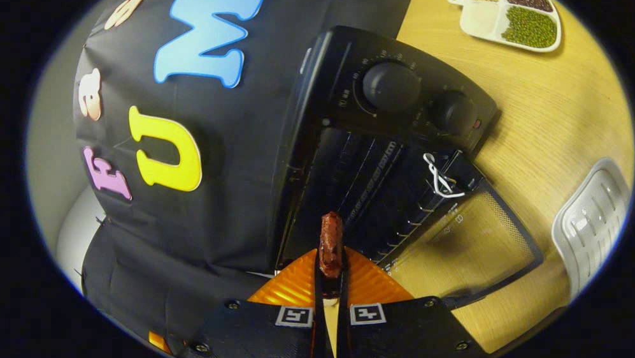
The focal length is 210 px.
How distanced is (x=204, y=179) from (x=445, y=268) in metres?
0.654

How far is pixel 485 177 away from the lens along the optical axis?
0.136 metres

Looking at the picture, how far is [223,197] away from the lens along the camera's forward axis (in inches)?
24.39

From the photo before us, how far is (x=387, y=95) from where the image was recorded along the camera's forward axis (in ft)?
0.354

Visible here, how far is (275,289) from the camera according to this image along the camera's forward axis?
88 millimetres

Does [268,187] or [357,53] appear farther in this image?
[268,187]

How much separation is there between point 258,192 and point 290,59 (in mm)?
430

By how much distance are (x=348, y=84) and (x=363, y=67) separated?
1.6 cm

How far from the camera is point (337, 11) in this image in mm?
286

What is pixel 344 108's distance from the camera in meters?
0.126

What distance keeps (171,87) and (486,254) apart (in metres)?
0.710

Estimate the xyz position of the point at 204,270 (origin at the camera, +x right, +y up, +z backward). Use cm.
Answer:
(-52.8, -49.0, -75.2)

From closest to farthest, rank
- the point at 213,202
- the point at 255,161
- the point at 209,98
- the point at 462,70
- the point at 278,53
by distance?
the point at 462,70
the point at 278,53
the point at 209,98
the point at 255,161
the point at 213,202

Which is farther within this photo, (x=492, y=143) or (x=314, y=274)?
(x=492, y=143)

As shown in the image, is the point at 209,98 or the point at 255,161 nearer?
the point at 209,98

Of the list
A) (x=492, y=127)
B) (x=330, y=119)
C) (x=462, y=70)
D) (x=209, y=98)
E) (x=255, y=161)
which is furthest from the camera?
(x=255, y=161)

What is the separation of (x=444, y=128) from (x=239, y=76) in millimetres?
453

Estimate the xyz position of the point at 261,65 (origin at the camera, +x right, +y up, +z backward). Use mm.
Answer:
(-131, 285, -380)

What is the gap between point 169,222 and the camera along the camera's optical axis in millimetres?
671

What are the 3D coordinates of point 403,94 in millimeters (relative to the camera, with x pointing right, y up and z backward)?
(53, 59, -109)

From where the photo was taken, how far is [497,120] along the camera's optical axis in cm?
14.4

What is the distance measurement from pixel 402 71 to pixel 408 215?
0.172m

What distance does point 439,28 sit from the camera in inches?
7.64
